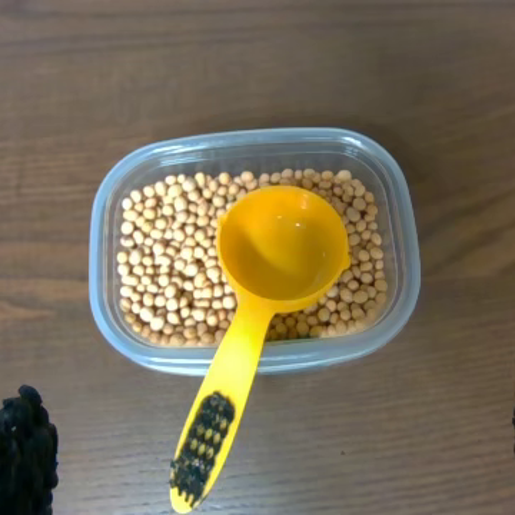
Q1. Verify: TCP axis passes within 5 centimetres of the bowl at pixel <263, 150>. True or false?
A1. True

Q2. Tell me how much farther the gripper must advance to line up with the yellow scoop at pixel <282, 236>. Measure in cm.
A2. 15.4 centimetres

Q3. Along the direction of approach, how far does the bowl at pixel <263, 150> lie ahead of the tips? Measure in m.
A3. 0.174 metres

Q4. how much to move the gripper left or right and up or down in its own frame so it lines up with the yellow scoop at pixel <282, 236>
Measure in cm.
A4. 0.7 centimetres right, 2.1 centimetres down

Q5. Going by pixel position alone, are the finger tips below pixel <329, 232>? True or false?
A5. True

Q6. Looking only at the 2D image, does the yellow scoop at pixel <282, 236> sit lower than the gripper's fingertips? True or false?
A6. False

